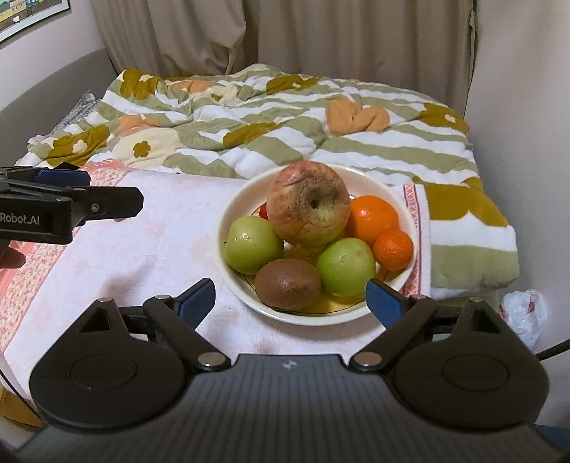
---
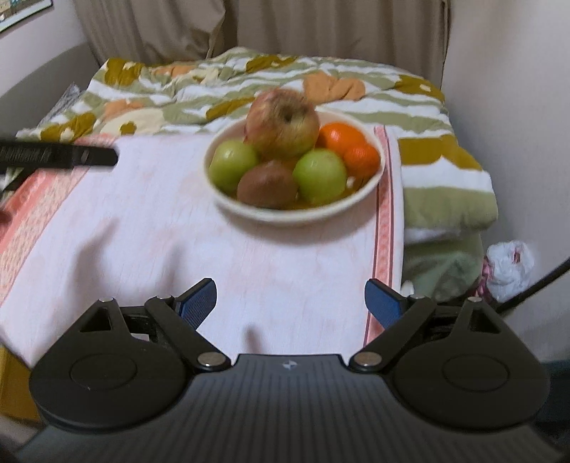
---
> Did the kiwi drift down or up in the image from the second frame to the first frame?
Down.
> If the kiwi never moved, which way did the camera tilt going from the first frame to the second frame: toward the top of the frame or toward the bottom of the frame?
Toward the bottom of the frame.
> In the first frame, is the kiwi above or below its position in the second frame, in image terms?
Below.
